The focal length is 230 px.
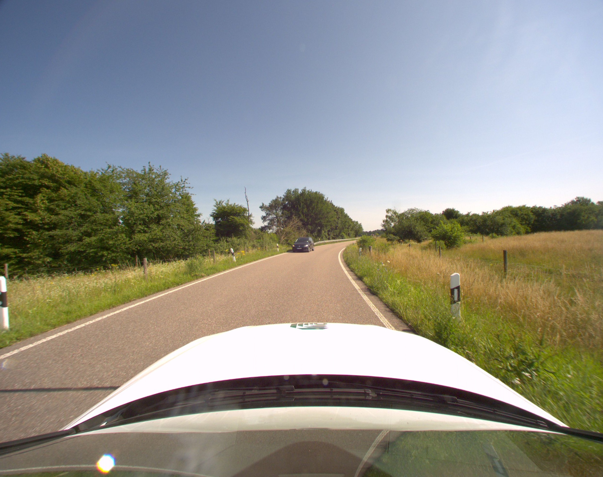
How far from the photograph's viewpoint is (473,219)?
5220cm

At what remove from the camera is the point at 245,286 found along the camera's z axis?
707 cm

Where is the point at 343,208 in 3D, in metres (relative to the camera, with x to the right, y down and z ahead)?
(12.05, -9.00, 71.07)

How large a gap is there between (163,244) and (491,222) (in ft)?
199

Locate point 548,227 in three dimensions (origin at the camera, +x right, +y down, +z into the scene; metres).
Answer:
(64.74, -2.51, 60.26)

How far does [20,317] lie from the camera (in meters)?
4.96

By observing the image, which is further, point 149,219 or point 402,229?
point 402,229

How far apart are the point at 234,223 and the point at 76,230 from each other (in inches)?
561

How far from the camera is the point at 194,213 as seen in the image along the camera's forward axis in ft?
89.3

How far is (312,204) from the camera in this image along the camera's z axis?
4828 cm

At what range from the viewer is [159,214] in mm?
22710

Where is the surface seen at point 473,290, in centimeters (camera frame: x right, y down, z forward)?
(388, 122, 521)

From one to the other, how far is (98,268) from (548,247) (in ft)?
117

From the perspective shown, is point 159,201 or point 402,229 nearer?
point 159,201

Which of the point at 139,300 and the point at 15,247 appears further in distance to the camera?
the point at 15,247

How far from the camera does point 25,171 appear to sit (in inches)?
654

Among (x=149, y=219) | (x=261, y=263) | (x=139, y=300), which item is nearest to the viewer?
(x=139, y=300)

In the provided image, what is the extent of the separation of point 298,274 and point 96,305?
234 inches

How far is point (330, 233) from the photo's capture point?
60.9m

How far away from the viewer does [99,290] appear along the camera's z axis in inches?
302

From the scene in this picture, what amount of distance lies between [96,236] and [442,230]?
36.2m

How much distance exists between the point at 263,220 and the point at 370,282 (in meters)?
44.9

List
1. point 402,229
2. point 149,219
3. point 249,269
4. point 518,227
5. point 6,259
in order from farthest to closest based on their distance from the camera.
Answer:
point 518,227
point 402,229
point 149,219
point 6,259
point 249,269
